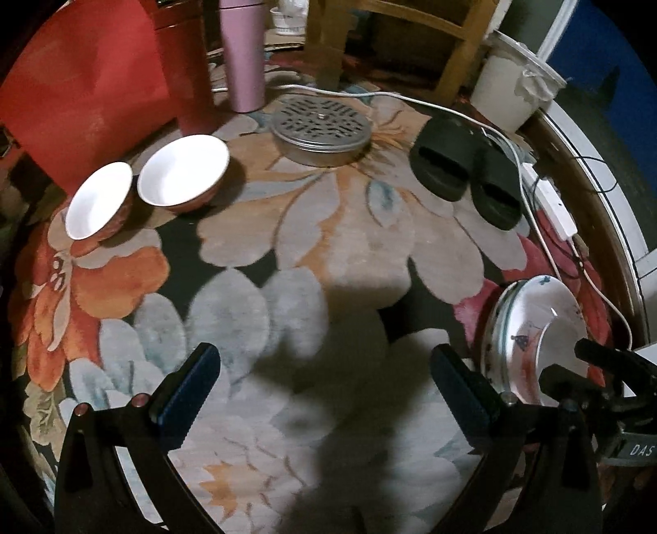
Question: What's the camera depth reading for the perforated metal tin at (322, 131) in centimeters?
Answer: 28.4cm

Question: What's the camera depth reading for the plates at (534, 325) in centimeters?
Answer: 22.6cm

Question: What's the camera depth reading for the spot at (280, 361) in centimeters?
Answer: 21.4cm

